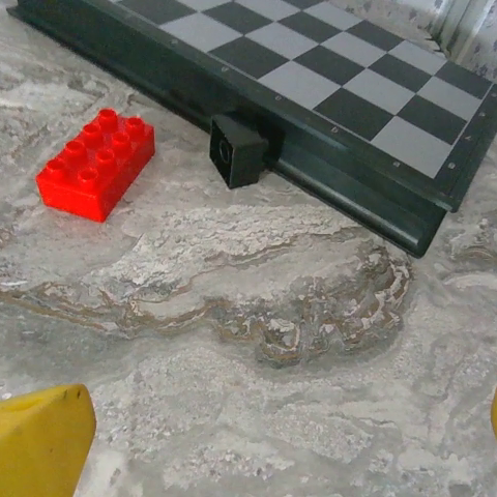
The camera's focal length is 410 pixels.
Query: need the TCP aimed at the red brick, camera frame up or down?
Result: up
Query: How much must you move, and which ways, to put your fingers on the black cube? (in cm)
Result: left 3, then up 3, then forward 15
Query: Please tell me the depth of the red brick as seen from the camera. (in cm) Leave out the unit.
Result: 20
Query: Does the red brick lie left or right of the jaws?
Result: left
